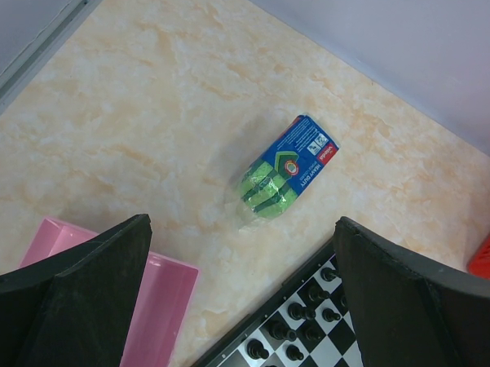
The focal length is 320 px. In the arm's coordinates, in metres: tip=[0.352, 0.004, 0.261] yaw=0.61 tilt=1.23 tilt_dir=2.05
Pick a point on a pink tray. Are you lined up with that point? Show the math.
Pink tray: pixel (169, 279)
Going straight down, the gripper lands at: (181, 261)
Offset right in the picture ≈ -0.003 m
Offset up in the picture ≈ -0.014 m
Picture right, in the arm's axes = (cos(yaw), sin(yaw)) = (cos(0.61), sin(0.61)) = (0.820, 0.573)
Picture up, in the arm's axes = (-sin(yaw), cos(yaw)) = (-0.573, 0.820)
Move = offset right * picture right + offset up * picture up = -0.003 * (0.820, 0.573) + (-0.014) * (-0.573, 0.820) = (0.006, -0.013) m
Target = tip + move = (0.352, 0.004) + (0.006, -0.013) = (0.358, -0.009) m
Length of the move = sqrt(0.006^2 + (-0.013)^2) = 0.014 m
Lined up (within 0.02 m)? 0.014 < 0.02, so yes
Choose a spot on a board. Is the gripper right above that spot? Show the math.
Board: pixel (327, 346)
Going straight down, the gripper lands at: (181, 261)
Offset right in the picture ≈ 0.188 m
Offset up in the picture ≈ -0.089 m
Picture right, in the arm's axes = (cos(yaw), sin(yaw)) = (cos(0.61), sin(0.61)) = (0.820, 0.573)
Picture up, in the arm's axes = (-sin(yaw), cos(yaw)) = (-0.573, 0.820)
Move = offset right * picture right + offset up * picture up = 0.188 * (0.820, 0.573) + (-0.089) * (-0.573, 0.820) = (0.205, 0.035) m
Target = tip + move = (0.352, 0.004) + (0.205, 0.035) = (0.557, 0.039) m
Length of the move = sqrt(0.205^2 + 0.035^2) = 0.208 m
Lined up (within 0.02 m)? 0.208 >= 0.02, so no
